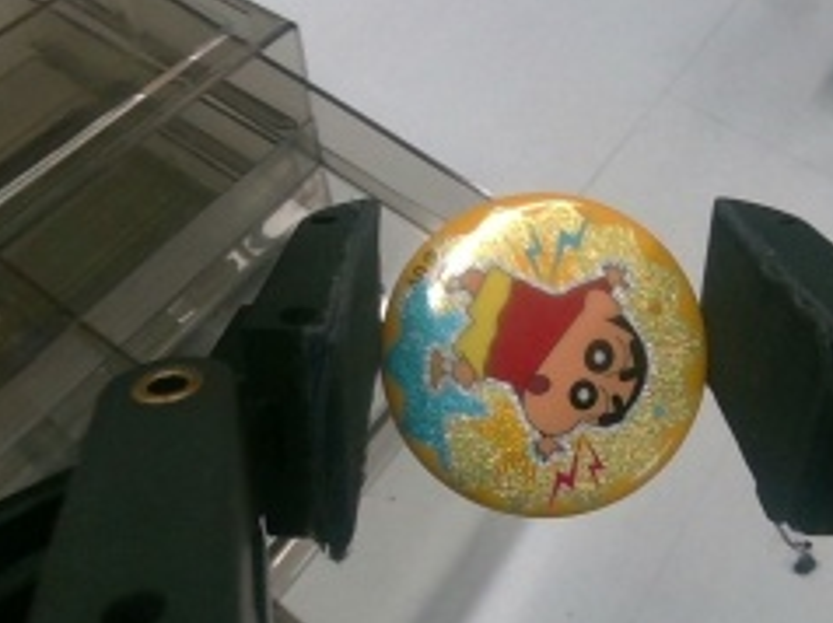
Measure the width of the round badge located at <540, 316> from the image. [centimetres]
4.2 centimeters
